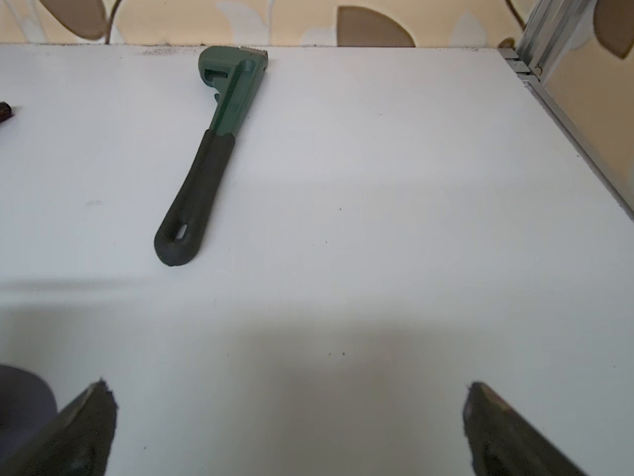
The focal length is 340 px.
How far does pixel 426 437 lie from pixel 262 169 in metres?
0.186

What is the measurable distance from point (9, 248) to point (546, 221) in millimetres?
363

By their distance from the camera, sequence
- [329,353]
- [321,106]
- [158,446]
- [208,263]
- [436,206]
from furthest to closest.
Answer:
[321,106] > [436,206] > [208,263] > [329,353] > [158,446]

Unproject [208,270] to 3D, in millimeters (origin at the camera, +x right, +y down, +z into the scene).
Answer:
(-67, 18, 207)

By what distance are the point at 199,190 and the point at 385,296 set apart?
13.5 centimetres

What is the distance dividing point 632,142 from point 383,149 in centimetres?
19.9

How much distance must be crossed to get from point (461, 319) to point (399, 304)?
35 mm

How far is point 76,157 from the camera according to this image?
0.249m

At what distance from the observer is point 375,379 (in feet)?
0.604

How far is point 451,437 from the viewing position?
6.86 inches

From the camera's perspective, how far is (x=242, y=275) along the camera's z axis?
20.8 cm

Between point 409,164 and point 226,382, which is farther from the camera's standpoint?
point 409,164

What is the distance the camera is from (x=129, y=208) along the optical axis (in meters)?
0.226

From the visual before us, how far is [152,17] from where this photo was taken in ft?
1.213

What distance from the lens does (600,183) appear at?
297 millimetres

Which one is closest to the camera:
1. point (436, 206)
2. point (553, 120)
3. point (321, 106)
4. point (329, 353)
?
point (329, 353)

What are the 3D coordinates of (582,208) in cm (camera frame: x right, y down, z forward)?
(20.0, -2.3, 27.8)

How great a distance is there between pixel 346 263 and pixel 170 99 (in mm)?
223

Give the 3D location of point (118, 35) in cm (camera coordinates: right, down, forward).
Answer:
(-23.9, -22.7, 37.7)

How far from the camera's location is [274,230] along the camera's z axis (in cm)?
22.8

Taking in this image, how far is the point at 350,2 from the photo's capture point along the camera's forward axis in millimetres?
400

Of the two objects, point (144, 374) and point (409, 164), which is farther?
point (409, 164)

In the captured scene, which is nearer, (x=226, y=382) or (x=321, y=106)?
(x=226, y=382)
